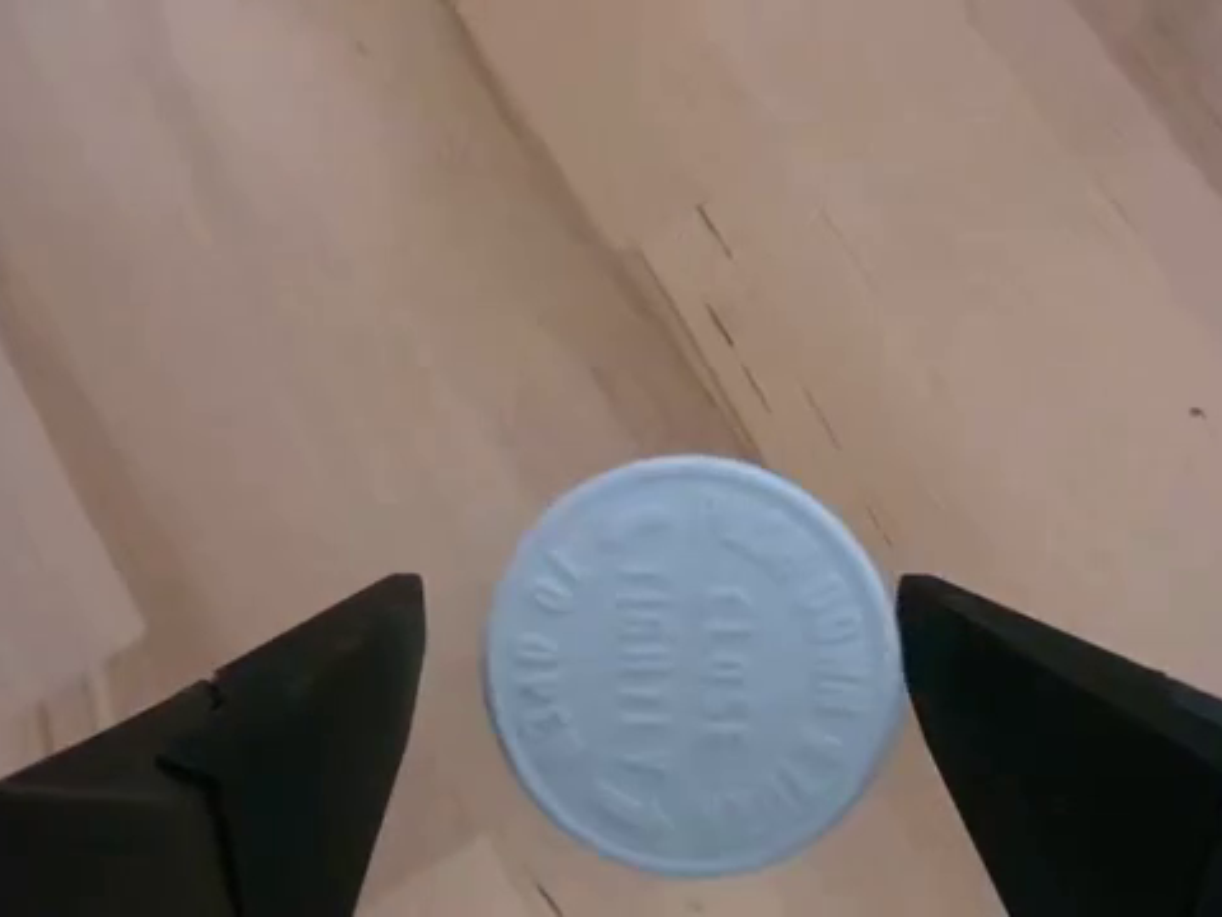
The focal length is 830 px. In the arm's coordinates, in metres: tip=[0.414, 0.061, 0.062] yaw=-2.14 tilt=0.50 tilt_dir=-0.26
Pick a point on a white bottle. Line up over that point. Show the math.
White bottle: at (693, 668)
Going straight down, the gripper lands at: (671, 602)
Offset right in the picture ≈ 0.004 m
Offset up in the picture ≈ -0.006 m
Picture right, in the arm's axes = (cos(yaw), sin(yaw)) = (cos(-2.14), sin(-2.14)) = (-0.539, -0.842)
Picture up, in the arm's axes = (-sin(yaw), cos(yaw)) = (0.842, -0.539)
Move = offset right × picture right + offset up × picture up = 0.004 × (-0.539, -0.842) + (-0.006) × (0.842, -0.539) = (-0.007, 0.000) m
Target = tip + move = (0.414, 0.061) + (-0.007, 0.000) = (0.407, 0.061) m
Length of the move = √((-0.007)² + 0.000²) = 0.007 m
Already lined up (within 0.02 m)? 0.007 < 0.02, so yes
